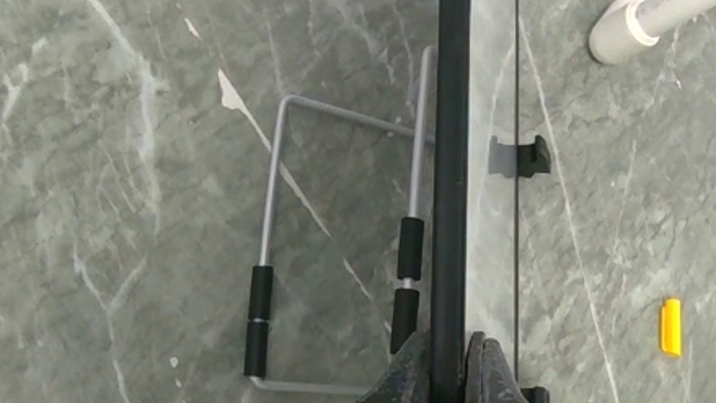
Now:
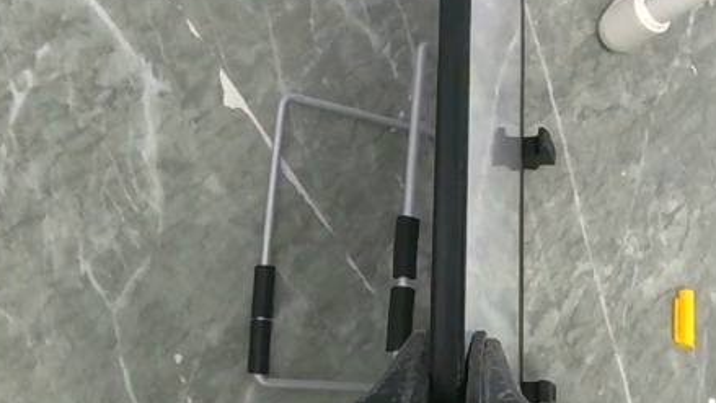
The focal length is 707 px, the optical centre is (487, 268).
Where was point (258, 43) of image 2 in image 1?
[257, 44]
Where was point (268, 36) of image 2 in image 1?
[267, 38]
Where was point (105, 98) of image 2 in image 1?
[102, 95]
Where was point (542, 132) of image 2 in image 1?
[538, 140]
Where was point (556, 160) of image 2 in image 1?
[551, 168]
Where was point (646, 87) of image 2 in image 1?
[633, 99]
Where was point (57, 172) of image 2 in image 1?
[52, 169]
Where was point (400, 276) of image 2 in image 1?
[404, 277]
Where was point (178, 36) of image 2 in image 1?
[177, 35]
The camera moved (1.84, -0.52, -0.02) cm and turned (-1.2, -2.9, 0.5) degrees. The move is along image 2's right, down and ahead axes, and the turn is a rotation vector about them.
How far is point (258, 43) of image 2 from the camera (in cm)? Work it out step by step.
In image 1: (257, 44)
Lens distortion: small
Without the rotation = (257, 44) rotated by (1.2, 2.9, -0.5) degrees = (293, 33)
Parallax in x = 293 - 258 = 35 px
Pixels from centre = 293 - 487 = -194 px
Depth = (focal length × move right - pixels from centre × move ahead) / parallax = (707 × 1.84 - (-194) × (-0.02)) / 35 = (1300.88 - 3.88) / 35 = 1297 / 35 = 37.1 cm
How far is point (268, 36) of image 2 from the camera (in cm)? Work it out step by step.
In image 1: (267, 38)
Lens distortion: small
Without the rotation = (267, 38) rotated by (1.2, 2.9, -0.5) degrees = (302, 27)
Parallax in x = 302 - 268 = 34 px
Pixels from centre = 302 - 487 = -185 px
Depth = (focal length × move right - pixels from centre × move ahead) / parallax = (707 × 1.84 - (-185) × (-0.02)) / 34 = (1300.88 - 3.7) / 34 = 1297.18 / 34 = 38.2 cm
